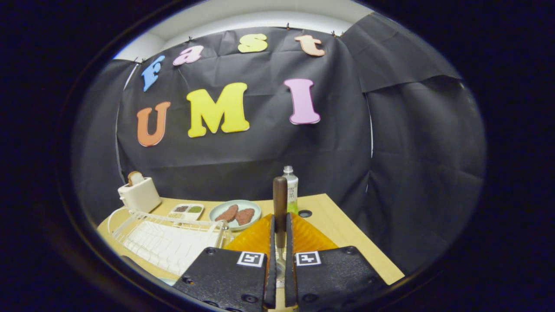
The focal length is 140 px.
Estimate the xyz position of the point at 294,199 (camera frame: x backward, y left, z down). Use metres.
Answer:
(-0.442, -0.042, 0.149)

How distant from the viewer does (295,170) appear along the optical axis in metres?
0.751

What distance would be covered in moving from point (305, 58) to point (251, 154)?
78.4 centimetres

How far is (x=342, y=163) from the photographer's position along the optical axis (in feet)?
2.514

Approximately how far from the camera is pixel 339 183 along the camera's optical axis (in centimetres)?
78.3

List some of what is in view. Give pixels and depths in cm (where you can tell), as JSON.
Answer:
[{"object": "orange ribbed plate", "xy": [256, 237]}, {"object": "white toaster", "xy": [139, 194]}, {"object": "white wire dish rack", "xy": [164, 238]}, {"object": "small bottle", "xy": [291, 188], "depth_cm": 42.4}]

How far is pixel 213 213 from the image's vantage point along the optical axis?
0.475 m

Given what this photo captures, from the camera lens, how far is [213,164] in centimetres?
68.2

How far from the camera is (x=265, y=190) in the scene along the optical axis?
0.742m

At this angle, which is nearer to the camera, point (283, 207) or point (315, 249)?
point (315, 249)

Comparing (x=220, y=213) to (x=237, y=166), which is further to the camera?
(x=237, y=166)

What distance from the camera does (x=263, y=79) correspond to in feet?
2.139

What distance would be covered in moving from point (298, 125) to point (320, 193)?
460mm

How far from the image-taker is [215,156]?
67.9cm

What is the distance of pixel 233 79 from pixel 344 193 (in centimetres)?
102.6

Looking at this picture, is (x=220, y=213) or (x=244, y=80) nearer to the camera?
(x=220, y=213)

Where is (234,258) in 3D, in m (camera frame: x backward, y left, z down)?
(-0.055, 0.026, 0.062)

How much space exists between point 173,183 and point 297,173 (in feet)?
2.494
